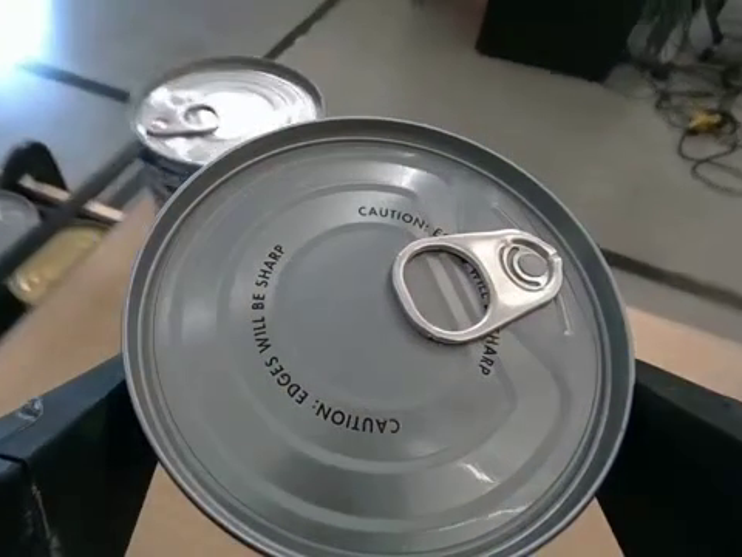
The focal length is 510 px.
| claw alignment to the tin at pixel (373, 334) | Left 0.1 inches, up 0.7 inches. |
